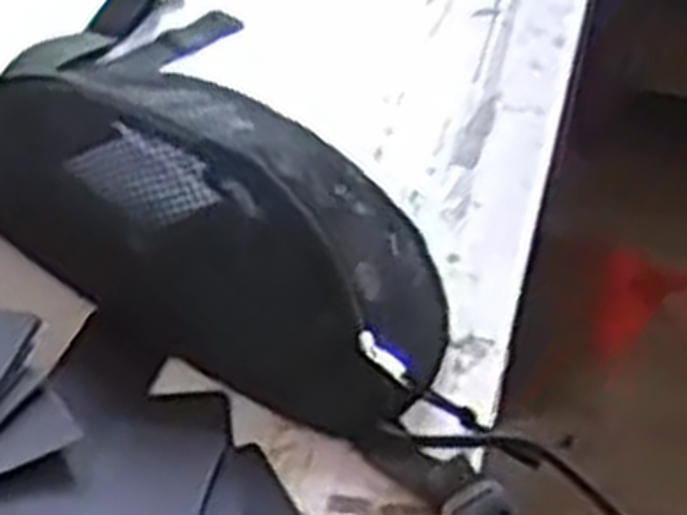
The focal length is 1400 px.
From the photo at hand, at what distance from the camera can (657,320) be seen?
1.71 metres

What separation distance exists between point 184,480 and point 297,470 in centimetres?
4.9

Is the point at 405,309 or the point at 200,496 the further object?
the point at 405,309

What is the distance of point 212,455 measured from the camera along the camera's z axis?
22.94 inches

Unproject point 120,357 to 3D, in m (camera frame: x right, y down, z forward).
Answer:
(-0.101, 0.045, 0.630)

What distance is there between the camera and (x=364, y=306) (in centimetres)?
61.4

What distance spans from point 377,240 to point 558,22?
0.29 m

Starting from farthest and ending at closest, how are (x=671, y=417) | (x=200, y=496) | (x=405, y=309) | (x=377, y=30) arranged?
(x=671, y=417) > (x=377, y=30) > (x=405, y=309) > (x=200, y=496)

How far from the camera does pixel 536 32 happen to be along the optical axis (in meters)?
0.87

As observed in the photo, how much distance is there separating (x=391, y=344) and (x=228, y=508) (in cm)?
9.7

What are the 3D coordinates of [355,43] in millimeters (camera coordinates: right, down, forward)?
(7, -128, 843)

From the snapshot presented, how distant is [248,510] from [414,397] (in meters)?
0.09

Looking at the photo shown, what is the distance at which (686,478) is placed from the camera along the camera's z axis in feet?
5.27

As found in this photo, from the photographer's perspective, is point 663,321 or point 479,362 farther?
point 663,321

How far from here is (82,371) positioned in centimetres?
61.1

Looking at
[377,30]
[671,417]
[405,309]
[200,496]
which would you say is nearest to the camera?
[200,496]

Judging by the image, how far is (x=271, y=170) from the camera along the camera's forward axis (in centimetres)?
62.2

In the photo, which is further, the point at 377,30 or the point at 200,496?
the point at 377,30

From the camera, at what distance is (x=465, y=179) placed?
76.1 cm

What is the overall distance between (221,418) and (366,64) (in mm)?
292

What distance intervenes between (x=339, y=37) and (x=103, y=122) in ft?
0.76

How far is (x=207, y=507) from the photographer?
55.9 centimetres

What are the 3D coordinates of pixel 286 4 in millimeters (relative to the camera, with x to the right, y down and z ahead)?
(-35, -156, 871)
